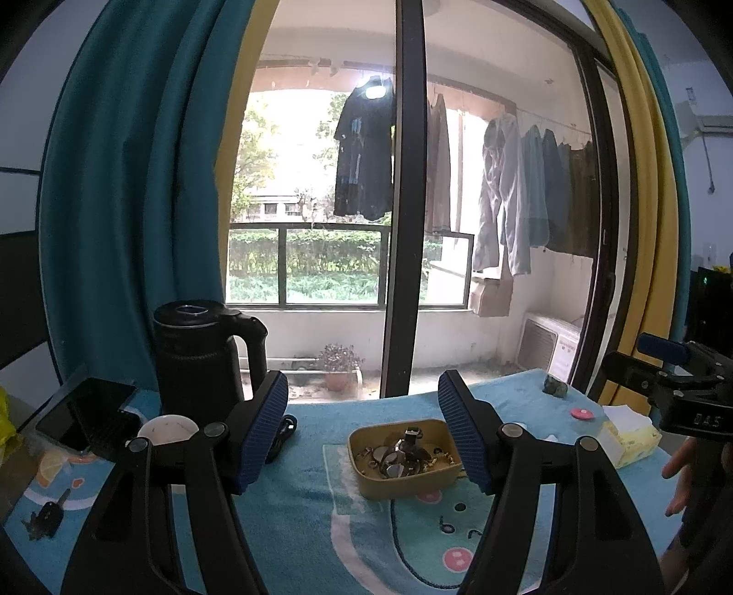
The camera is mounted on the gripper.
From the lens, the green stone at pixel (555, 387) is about 50.4 cm away.
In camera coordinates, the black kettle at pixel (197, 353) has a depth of 33.3 cm.
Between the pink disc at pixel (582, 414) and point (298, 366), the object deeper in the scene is point (298, 366).
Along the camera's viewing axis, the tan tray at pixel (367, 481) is 28.9 cm out.
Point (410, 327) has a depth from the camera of 64.9 cm.
